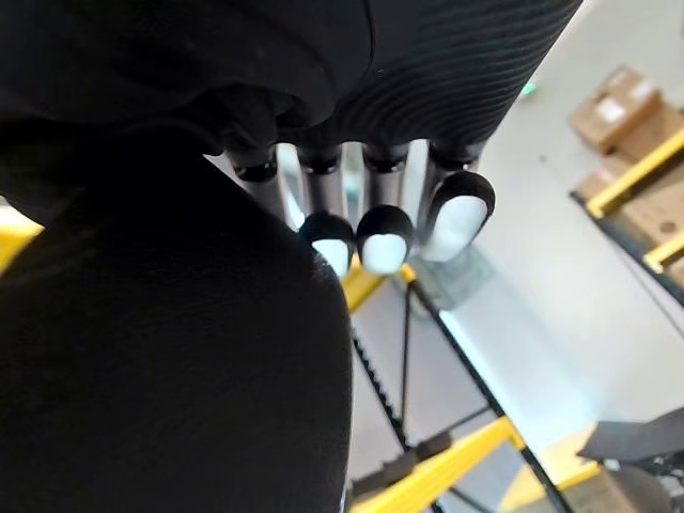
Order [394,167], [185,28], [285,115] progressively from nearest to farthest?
[185,28], [285,115], [394,167]

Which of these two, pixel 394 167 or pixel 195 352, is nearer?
pixel 195 352

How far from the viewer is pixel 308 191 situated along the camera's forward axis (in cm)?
11.4

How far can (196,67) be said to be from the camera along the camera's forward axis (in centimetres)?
4.7

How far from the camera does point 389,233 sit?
10.9cm

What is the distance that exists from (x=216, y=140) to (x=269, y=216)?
0.02m

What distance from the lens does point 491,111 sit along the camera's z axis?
0.08 m

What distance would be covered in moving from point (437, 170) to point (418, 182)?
0.050 ft

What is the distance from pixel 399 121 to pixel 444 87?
0.01 m

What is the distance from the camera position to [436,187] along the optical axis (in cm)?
10.4

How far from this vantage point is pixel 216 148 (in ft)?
0.21

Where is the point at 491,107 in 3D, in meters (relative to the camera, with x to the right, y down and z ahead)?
(0.036, -0.038, 0.074)

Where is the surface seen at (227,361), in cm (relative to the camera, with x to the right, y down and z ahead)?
(-2.0, 1.7, 6.0)

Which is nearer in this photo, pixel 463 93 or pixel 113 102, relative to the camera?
pixel 113 102

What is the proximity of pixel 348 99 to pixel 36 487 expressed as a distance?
0.08 metres

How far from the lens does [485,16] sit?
0.173ft

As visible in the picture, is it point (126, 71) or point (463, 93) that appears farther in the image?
point (463, 93)

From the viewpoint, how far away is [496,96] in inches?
2.77

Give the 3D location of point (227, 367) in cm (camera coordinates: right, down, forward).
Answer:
(-2.0, 1.7, 6.0)

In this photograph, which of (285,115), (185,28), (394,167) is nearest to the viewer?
(185,28)

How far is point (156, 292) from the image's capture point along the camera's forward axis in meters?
0.06

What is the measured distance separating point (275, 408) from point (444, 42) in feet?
0.24

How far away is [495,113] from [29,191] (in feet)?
0.32
